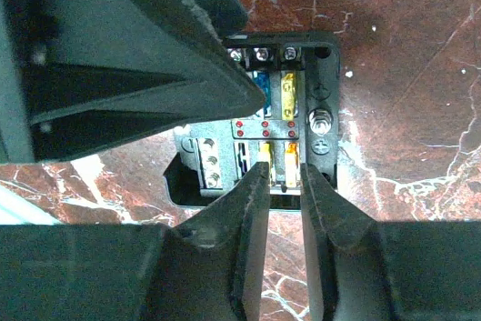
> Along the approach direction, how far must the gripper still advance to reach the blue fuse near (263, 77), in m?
Around 0.036 m.
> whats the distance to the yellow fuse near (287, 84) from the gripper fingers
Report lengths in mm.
Around 38 mm.
